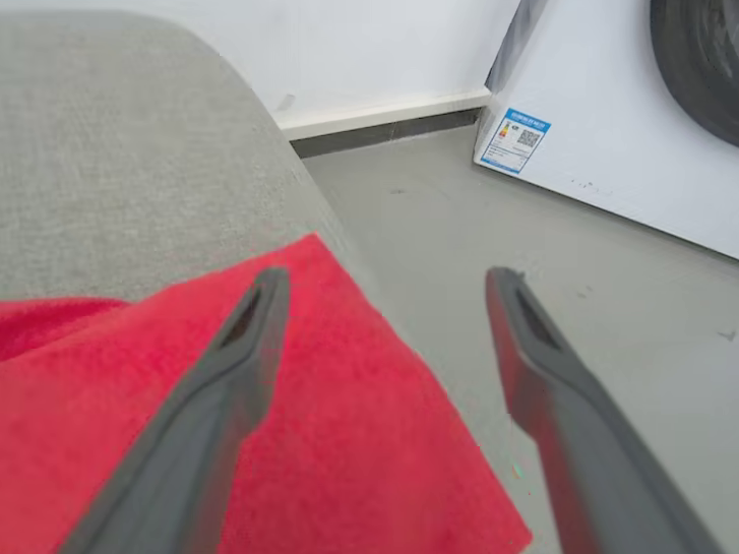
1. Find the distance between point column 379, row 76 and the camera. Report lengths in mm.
Around 699 mm.
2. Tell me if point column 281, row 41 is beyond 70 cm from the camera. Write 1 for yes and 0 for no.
0
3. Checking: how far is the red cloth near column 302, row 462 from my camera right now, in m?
Roughly 0.156 m from the viewpoint.
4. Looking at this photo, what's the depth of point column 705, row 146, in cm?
About 67.0 cm from the camera.
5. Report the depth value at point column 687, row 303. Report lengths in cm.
About 77.1 cm.
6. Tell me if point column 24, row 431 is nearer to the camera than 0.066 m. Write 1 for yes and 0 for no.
0
